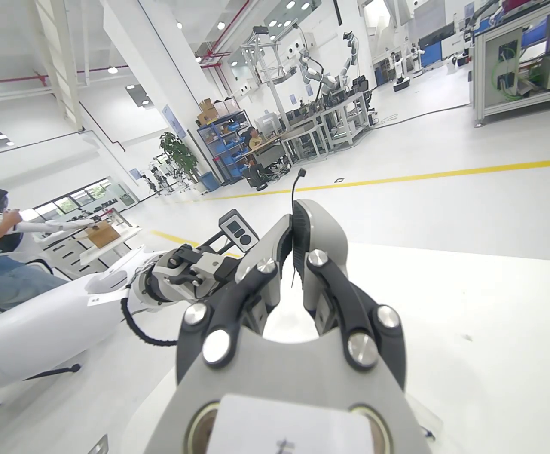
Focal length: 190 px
As seen in the photo, which lies farther from the camera: pixel (361, 132) or pixel (330, 343)? Reply in plain English.
Pixel (361, 132) is further.
How far into the scene is pixel (499, 194), counting from the camera (cm)? Roughly is fine. Reply in plain English.
142 centimeters from the camera.
Say which is more distant from the camera: pixel (482, 59) or pixel (135, 11). Reply in plain English.
The more distant is pixel (135, 11).
How much is the distance from pixel (135, 11) to pixel (482, 59) (cm)? Roughly is fine. Reply in plain English.
Roughly 612 centimeters in a straight line.
Estimate depth: pixel (422, 109). (in cm) Roughly is fine. Reply in plain English.
378 centimeters.
How far does pixel (277, 164) lie from the point of view of this shot (cm)? Roughly is fine. Reply in plain English.
Around 431 centimeters.
I want to know how far pixel (422, 109) is from pixel (330, 343). (in cm) Roughly is fine. Reply in plain English.
It's about 498 centimeters.
